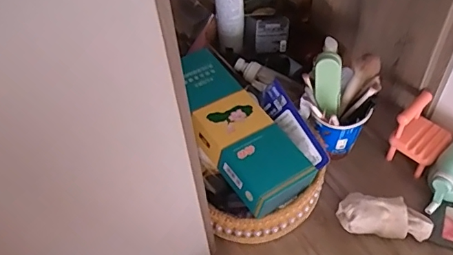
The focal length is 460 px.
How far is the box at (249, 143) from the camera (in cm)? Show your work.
Edge pixels: (182, 57), (300, 192)
True size ≈ 26.6 cm
Apparent size = √((300 − 182)² + (192 − 57)²) = 179 px
Depth = focal length × true size ÷ apparent size = 460 × 26.6 ÷ 179 = 68.4 cm
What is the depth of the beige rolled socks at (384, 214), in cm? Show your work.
Edge pixels: (335, 213), (433, 224)
True size ≈ 14.8 cm
Apparent size = √((433 − 335)² + (224 − 213)²) = 99 px
Depth = focal length × true size ÷ apparent size = 460 × 14.8 ÷ 99 = 68.8 cm
